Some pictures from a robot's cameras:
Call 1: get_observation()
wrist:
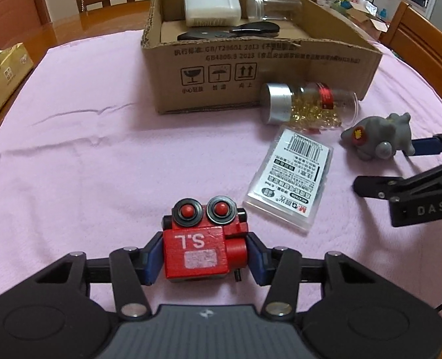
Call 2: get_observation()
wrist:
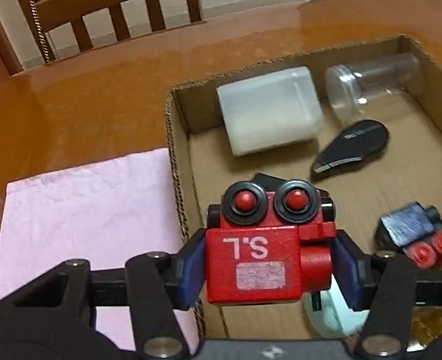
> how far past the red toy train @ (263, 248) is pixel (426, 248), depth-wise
9.2 centimetres.
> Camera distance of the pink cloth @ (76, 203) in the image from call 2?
35.7 centimetres.
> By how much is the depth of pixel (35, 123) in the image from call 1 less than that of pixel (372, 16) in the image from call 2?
26.3 centimetres.
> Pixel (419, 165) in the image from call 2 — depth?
29.8 centimetres.
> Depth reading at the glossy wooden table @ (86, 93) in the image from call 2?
47.1 centimetres.
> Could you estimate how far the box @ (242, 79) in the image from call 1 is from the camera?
21.1 centimetres.
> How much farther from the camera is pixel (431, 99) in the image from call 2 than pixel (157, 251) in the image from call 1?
19.6 centimetres.
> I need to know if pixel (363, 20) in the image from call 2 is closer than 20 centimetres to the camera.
No.
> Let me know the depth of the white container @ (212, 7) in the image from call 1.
29.9 centimetres.
